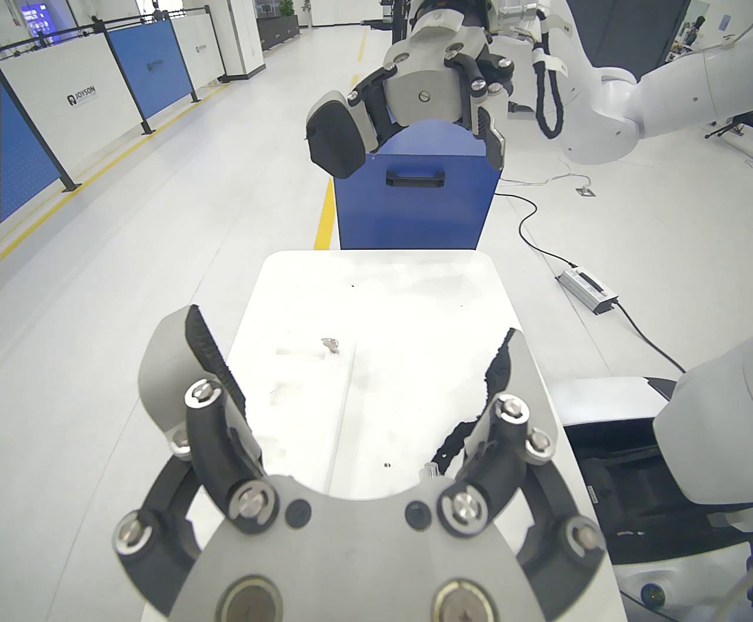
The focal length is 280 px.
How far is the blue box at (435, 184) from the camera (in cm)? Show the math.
Physical span ~ 40.1 cm
Endpoints: (334, 184), (496, 184)
Apparent span = 496 - 334 = 162 px
Distance from the camera = focal length * physical span / apparent span = 280 * 40.1 / 162 = 69.3 cm
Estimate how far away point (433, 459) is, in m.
0.42
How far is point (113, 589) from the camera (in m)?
0.78
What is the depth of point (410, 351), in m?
0.56
